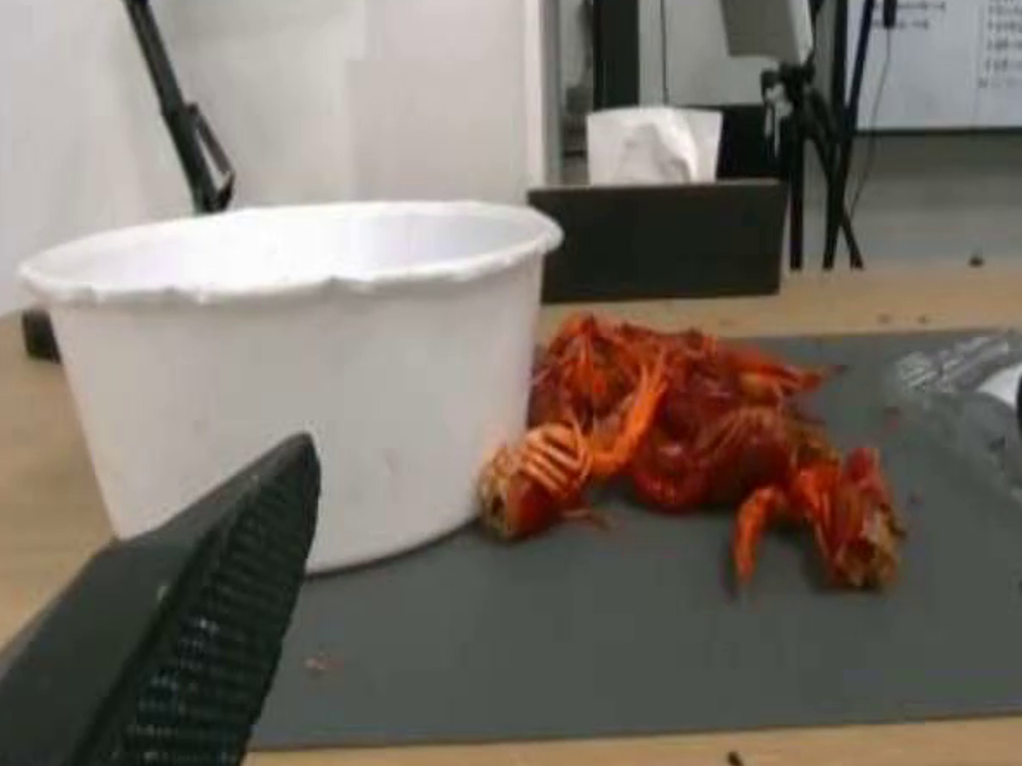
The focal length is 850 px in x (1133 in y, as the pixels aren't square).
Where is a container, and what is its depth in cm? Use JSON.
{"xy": [370, 327], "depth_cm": 30.2}
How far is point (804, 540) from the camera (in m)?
0.344
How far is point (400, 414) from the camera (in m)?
0.319
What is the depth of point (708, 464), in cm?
36.7
